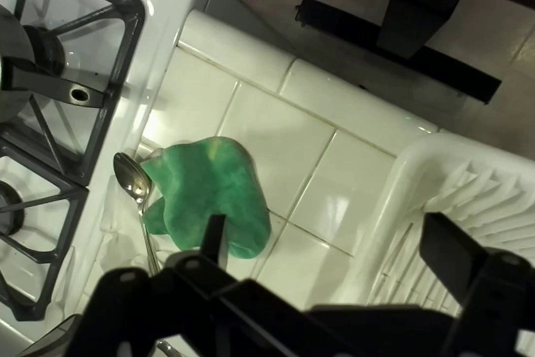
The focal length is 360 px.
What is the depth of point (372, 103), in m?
0.349
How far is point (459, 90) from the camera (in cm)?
105.1
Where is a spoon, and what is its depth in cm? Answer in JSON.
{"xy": [132, 179], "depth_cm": 40.3}
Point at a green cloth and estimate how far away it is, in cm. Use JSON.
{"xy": [217, 193], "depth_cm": 39.4}
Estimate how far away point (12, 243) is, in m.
0.457
